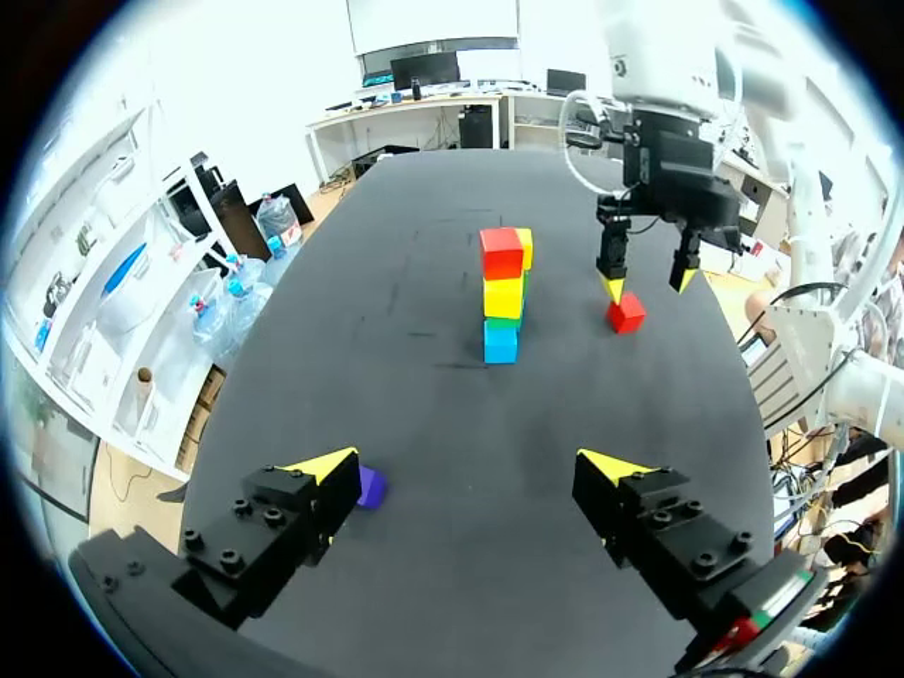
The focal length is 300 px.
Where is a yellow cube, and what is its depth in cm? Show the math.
Pixel: (503, 295)
Endpoints: (483, 297), (521, 297)
Apparent span = 521 - 483 = 38 px
Actual span ~ 3.0 cm
Depth = focal length * actual span / apparent span = 300 * 3.0 / 38 = 23.7 cm
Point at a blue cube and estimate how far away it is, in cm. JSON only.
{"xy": [500, 339], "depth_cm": 27.2}
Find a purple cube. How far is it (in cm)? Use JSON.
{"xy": [372, 480], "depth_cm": 20.4}
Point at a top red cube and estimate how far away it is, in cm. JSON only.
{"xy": [500, 243], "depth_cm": 21.4}
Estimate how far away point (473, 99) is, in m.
1.721
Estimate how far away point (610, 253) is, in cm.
23.8
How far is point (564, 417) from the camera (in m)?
0.254
